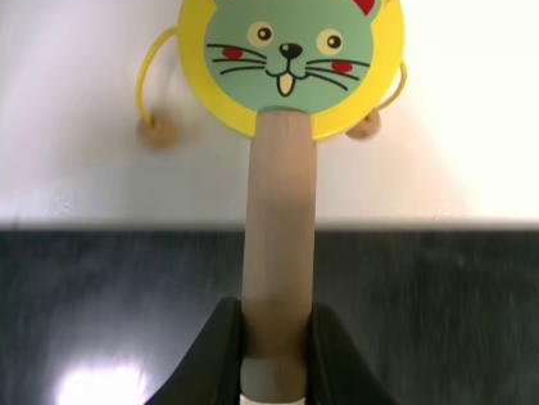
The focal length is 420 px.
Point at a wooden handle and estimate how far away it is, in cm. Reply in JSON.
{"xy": [279, 252], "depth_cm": 8.5}
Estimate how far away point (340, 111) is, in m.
0.085
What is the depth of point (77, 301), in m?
0.200
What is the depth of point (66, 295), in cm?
19.9
